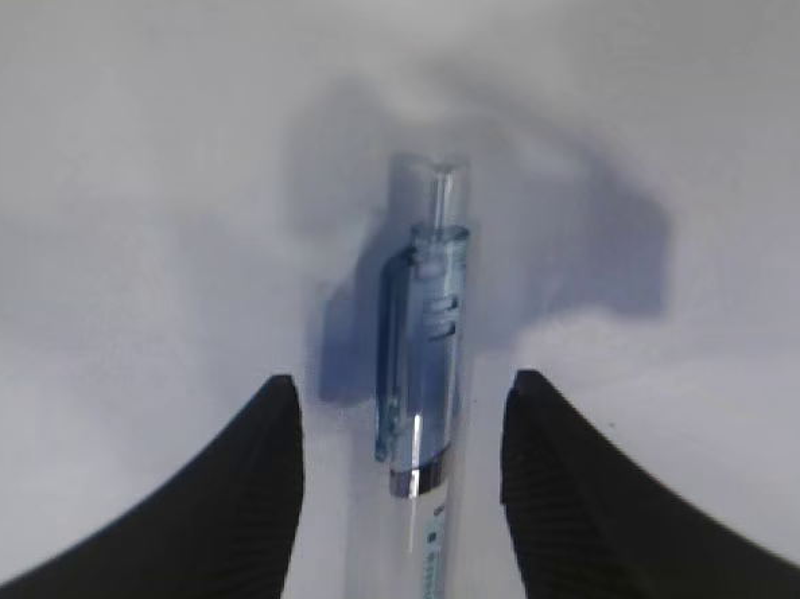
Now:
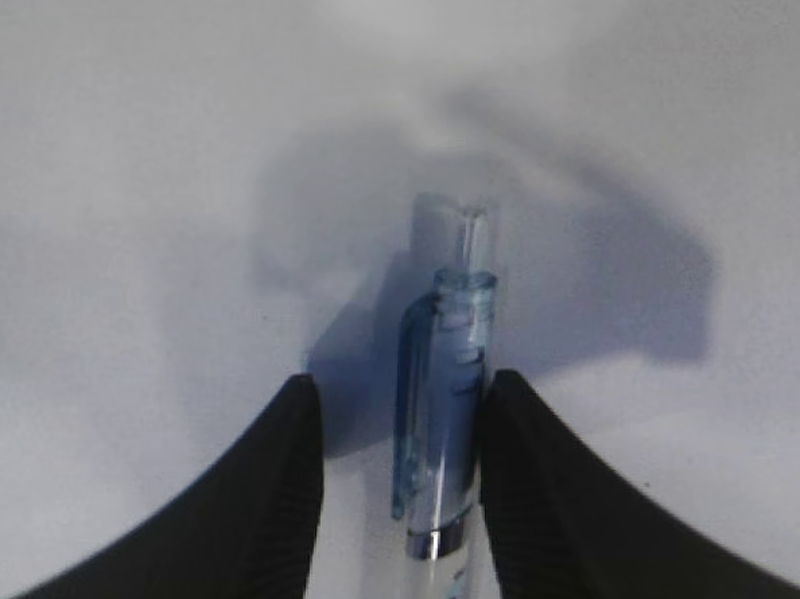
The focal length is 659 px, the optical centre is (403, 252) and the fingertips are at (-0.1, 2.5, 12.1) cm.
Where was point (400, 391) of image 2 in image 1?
[381, 340]
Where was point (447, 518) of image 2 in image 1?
[427, 457]
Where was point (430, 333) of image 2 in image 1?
[407, 283]
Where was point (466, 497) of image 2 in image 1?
[444, 435]
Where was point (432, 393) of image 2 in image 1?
[410, 340]
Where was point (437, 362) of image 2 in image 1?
[414, 311]
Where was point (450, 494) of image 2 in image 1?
[428, 434]
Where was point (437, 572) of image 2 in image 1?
[418, 509]
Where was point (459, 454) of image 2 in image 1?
[436, 396]
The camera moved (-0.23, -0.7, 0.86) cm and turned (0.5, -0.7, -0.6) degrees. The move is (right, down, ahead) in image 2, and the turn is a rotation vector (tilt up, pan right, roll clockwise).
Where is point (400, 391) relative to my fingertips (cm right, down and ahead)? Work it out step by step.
Same point in image 1: (381, 340)
Lens distortion: small
With the camera's turn undone = (381, 340) rotated by (-0.5, 0.7, 0.6) degrees = (388, 346)
Parallax in y = 346 - 391 = -45 px
Pixels from centre = 346 - 252 = 94 px
Depth = (focal length × move down - pixels from centre × move ahead) / parallax = (659 × (-0.7) - 94 × 0.86) / (-45) = (-461.3 - 80.84) / (-45) = -542.14 / (-45) = 12.0 cm
Right of the camera = (x - centre x) × depth / focal length = (400 - 403) × 12.0 / 659 = -0.1 cm
Down from the camera = (y - centre y) × depth / focal length = (391 - 252) × 12.0 / 659 = 2.5 cm
Offset = (right, down, depth) - fingertips = (-0.1, 2.5, 12.0) - (-0.1, 2.5, 12.1) = (0.0, 0.0, -0.1) cm
Between the fingers? yes
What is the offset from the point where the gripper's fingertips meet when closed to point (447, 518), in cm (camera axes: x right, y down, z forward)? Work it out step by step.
Same point in image 1: (427, 457)
Lens distortion: small
With the camera's turn undone = (427, 457) rotated by (-0.5, 0.7, 0.6) degrees = (433, 464)
Parallax in y = 464 - 518 = -54 px
Pixels from centre = 464 - 252 = 212 px
Depth = (focal length × move down - pixels from centre × move ahead) / parallax = (659 × (-0.7) - 212 × 0.86) / (-54) = (-461.3 - 182.32) / (-54) = -643.62 / (-54) = 11.9 cm
Right of the camera = (x - centre x) × depth / focal length = (447 - 403) × 11.9 / 659 = 0.8 cm
Down from the camera = (y - centre y) × depth / focal length = (518 - 252) × 11.9 / 659 = 4.8 cm
Offset = (right, down, depth) - fingertips = (0.8, 4.8, 11.9) - (-0.1, 2.5, 12.1) = (0.9, 2.3, -0.2) cm
Between the fingers? no
